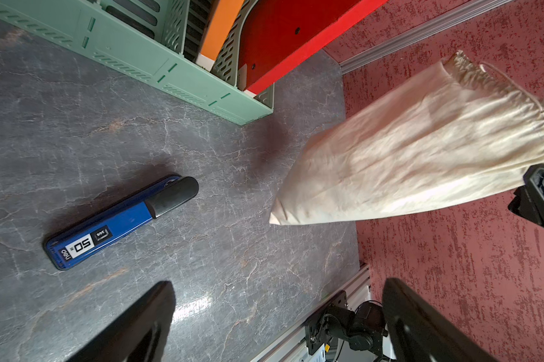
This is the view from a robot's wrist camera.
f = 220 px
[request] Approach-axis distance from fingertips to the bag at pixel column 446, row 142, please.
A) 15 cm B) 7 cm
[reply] A) 15 cm
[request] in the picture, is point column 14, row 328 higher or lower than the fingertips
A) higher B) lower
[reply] B) lower
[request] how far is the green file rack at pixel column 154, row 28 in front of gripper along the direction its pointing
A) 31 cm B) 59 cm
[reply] A) 31 cm
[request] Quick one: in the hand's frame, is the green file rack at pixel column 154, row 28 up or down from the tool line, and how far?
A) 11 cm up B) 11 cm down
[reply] A) 11 cm up
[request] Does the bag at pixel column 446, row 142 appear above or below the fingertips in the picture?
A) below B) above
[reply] B) above
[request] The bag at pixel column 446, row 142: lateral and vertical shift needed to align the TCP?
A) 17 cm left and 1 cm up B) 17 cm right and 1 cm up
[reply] B) 17 cm right and 1 cm up
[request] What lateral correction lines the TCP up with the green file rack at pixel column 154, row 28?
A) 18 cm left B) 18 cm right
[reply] A) 18 cm left
